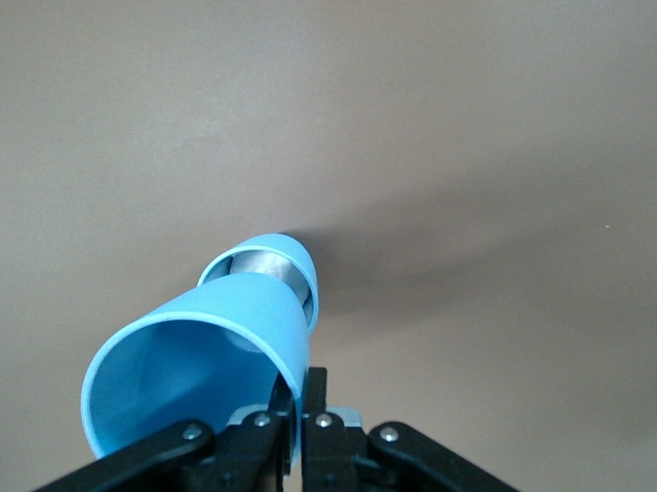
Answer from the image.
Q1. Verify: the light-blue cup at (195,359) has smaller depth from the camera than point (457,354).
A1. Yes.

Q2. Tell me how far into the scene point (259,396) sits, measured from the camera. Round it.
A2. 0.21 m.

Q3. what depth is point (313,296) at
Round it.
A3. 0.28 m.

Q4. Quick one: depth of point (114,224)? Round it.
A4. 0.35 m.

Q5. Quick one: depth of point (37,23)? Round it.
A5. 0.32 m.

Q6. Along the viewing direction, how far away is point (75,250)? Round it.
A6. 0.35 m.

